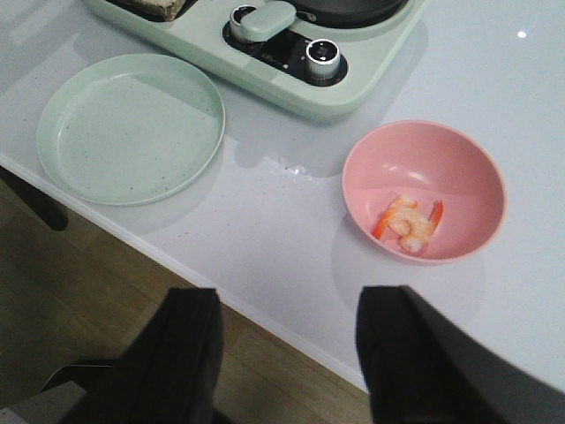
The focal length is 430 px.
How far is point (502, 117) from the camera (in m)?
0.471
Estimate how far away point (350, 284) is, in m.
0.386
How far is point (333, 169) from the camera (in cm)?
44.0
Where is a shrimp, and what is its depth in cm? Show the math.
Pixel: (415, 229)
Endpoints: (387, 208), (433, 231)
Apparent size = sqrt((433 - 387)^2 + (231 - 208)^2) = 51 px
Real size ≈ 4.4 cm
Distance = focal length * real size / apparent size = 430 * 4.4 / 51 = 37.1 cm
